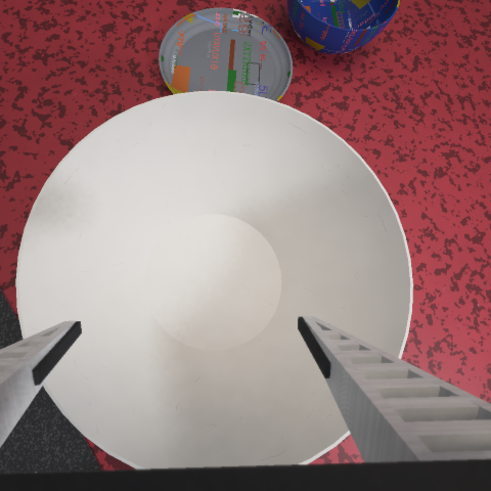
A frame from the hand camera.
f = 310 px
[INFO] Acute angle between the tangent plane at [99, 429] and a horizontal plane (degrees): 71
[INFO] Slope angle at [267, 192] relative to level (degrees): 56
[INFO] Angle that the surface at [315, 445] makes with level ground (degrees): 71
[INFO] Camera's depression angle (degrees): 73
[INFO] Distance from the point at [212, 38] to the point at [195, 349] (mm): 313
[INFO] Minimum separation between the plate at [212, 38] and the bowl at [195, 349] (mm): 70
